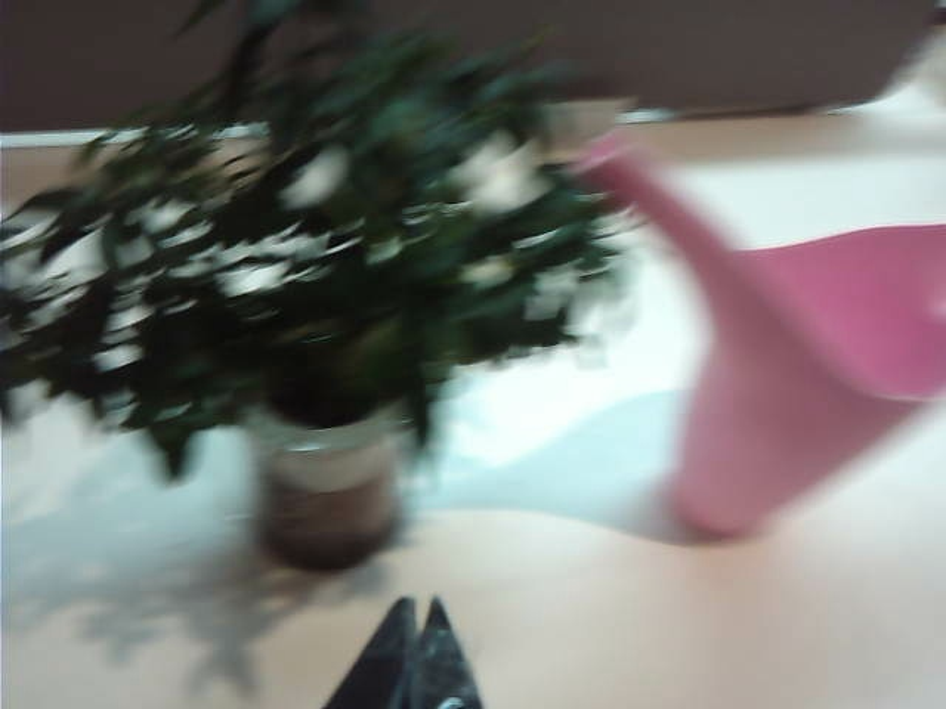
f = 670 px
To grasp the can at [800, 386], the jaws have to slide right.
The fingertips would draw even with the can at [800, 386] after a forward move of 0.211 m.
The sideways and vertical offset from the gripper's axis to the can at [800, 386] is 0.157 m to the right and 0.089 m down.
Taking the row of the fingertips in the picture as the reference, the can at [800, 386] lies above it.
